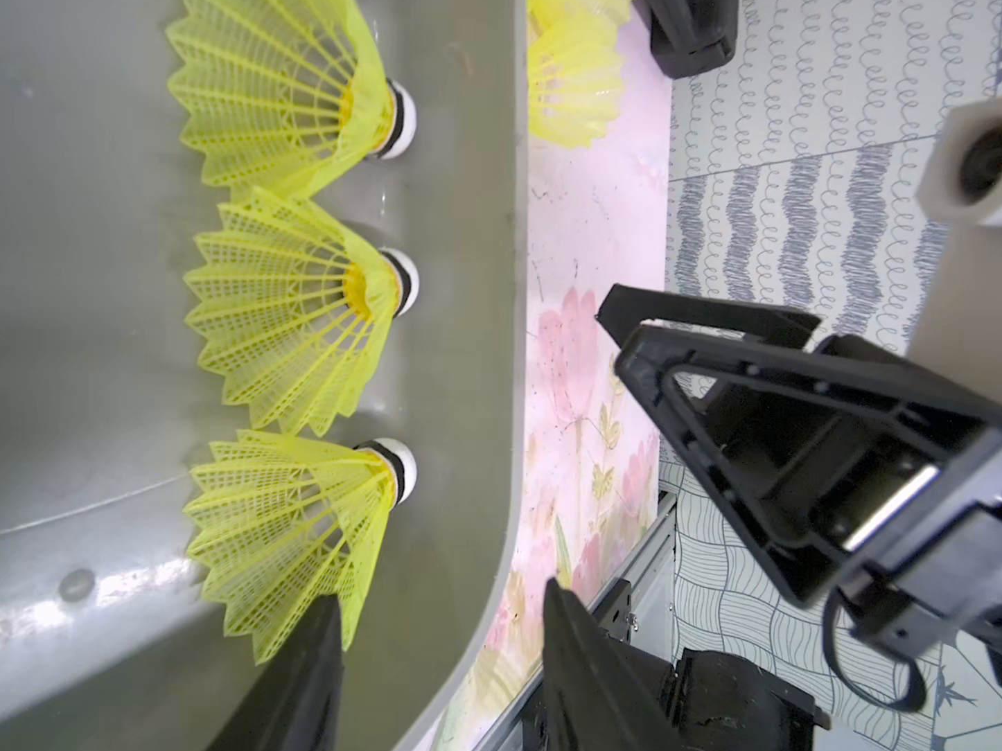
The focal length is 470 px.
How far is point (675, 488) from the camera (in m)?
0.639
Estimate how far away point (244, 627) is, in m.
0.144
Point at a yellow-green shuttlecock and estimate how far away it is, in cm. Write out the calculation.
Location: (289, 513)
Edges: (191, 543), (377, 554)
Span in the image = √((377 - 191)² + (554 - 543)²) = 186 px
True span ≈ 5.9 cm
Distance = focal length · true span / span in the image = 470 · 5.9 / 186 = 14.9 cm
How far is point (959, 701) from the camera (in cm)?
47.1
